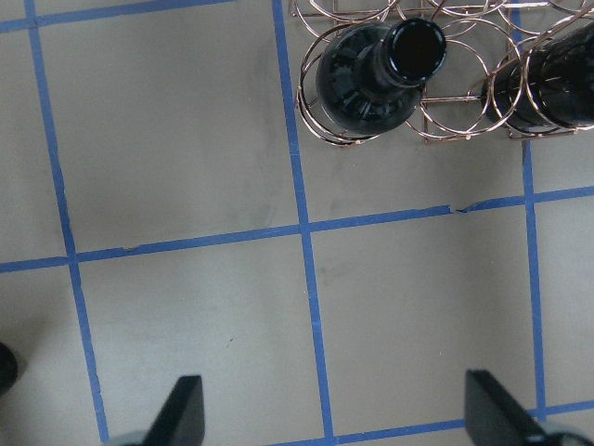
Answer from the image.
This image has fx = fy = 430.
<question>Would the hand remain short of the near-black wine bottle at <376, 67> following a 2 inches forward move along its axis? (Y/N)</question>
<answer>Y</answer>
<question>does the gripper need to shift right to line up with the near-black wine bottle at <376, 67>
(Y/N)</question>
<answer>Y</answer>
